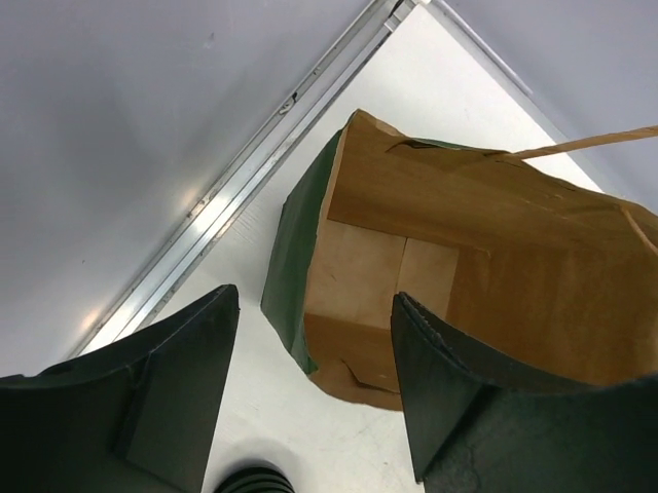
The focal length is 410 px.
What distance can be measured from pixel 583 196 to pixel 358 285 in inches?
10.06

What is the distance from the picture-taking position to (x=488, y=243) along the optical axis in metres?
0.367

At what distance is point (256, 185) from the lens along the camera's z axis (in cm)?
42.1

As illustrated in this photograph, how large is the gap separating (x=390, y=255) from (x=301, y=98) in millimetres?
193

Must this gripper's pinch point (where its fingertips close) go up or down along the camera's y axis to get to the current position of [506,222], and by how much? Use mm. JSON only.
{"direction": "up", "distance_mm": 37}

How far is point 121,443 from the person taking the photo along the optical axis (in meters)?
0.067

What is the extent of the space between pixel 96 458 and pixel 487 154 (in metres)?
0.172

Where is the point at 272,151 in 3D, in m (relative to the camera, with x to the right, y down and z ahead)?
(-0.057, -0.105, 0.427)

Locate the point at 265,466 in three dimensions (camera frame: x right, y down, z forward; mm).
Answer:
(-63, 223, 415)

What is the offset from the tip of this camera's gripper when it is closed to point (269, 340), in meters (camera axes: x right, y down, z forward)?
(-0.054, 0.075, 0.267)

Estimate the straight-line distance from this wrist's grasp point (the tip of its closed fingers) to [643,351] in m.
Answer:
0.213

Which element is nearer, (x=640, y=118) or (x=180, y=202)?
(x=180, y=202)

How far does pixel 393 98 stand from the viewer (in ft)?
1.474

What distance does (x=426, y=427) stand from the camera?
9.4cm

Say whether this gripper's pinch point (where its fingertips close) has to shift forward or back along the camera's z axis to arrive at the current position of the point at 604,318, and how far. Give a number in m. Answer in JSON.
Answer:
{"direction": "forward", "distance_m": 0.114}

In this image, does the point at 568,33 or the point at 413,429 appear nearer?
the point at 413,429

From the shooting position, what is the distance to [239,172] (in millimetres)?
418

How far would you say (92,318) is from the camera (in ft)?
1.187

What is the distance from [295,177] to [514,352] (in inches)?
10.39

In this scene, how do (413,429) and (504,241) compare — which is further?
(504,241)

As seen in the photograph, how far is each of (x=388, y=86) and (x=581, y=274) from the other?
280mm

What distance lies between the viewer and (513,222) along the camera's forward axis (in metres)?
0.276

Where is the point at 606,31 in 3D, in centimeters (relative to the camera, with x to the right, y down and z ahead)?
(27.1, -21.4, 38.8)

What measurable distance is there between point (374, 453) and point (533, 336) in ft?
0.747

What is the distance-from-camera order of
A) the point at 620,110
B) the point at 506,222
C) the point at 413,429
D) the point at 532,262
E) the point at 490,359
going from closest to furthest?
the point at 490,359 < the point at 413,429 < the point at 506,222 < the point at 532,262 < the point at 620,110

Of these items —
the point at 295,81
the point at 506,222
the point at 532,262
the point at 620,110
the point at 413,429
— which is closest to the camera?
the point at 413,429

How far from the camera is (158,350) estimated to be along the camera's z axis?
0.283 ft
